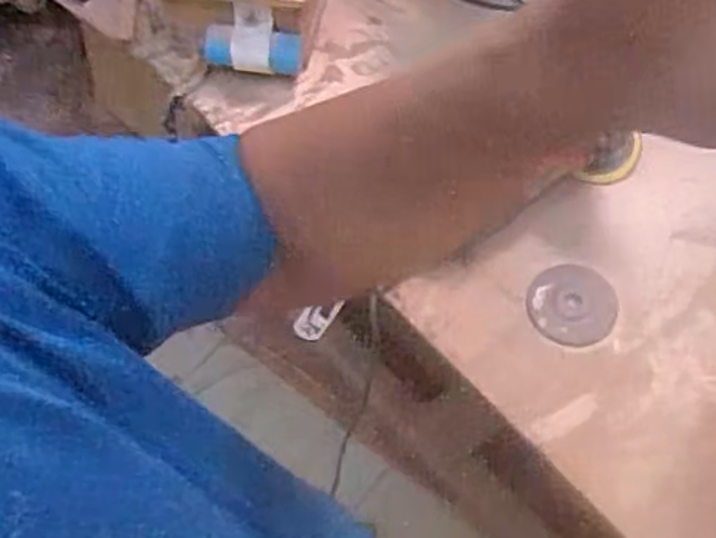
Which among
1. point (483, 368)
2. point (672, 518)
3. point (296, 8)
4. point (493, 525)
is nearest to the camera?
point (672, 518)

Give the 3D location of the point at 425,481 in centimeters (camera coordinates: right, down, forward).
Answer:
(10.9, 33.7, 136.9)

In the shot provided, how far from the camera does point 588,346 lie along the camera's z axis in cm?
80.4

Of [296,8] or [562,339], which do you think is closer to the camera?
[562,339]

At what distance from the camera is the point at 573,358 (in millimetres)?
801

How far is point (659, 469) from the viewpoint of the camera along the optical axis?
73.9cm

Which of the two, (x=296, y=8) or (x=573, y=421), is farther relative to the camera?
(x=296, y=8)

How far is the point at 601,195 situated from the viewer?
2.891 feet

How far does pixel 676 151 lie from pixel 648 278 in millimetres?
168

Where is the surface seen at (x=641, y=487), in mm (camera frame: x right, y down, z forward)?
(248, 191, 736)

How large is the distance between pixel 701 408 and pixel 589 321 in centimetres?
13.0

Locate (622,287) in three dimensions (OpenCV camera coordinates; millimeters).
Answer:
(265, 19, 833)

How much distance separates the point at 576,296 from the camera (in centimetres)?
83.3

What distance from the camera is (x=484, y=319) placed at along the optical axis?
2.718ft

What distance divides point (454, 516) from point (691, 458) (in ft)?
2.184

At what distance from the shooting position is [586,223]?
34.25 inches

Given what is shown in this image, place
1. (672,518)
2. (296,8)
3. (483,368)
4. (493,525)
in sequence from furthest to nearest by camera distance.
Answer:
1. (493,525)
2. (296,8)
3. (483,368)
4. (672,518)

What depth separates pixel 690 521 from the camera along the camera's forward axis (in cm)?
71.3

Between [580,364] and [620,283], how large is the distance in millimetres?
100

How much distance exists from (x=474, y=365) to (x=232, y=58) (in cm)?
45.2

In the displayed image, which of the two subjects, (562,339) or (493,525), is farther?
(493,525)

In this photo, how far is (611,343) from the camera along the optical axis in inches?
31.59

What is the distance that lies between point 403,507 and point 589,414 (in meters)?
0.690
